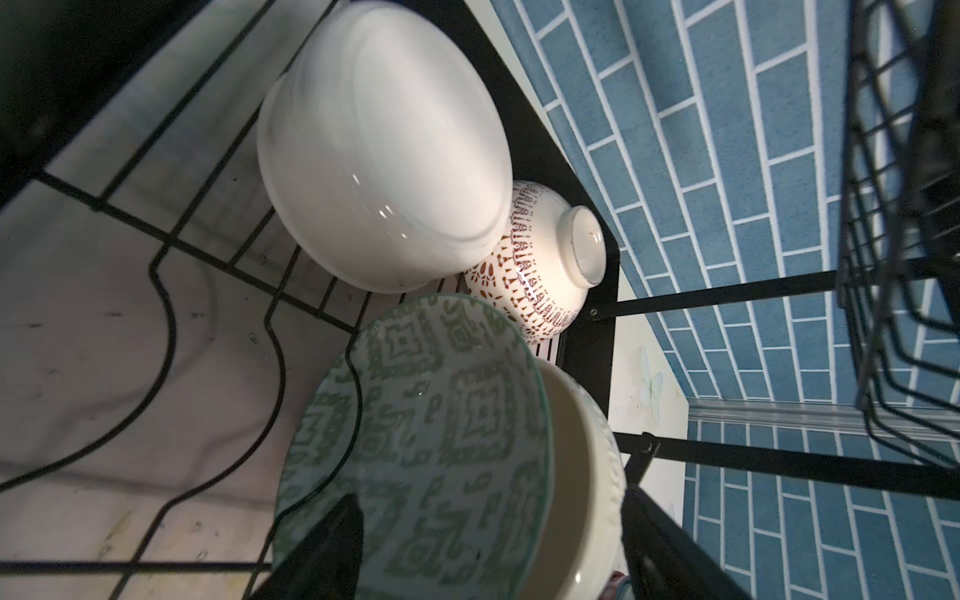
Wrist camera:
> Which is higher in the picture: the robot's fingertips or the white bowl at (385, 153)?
the white bowl at (385, 153)
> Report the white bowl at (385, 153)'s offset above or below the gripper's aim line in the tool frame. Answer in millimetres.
up: 81 millimetres
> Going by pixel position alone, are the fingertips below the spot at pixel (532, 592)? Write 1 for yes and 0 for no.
0
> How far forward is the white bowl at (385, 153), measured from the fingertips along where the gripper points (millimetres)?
approximately 69 millimetres
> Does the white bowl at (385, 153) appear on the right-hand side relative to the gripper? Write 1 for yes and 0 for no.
0
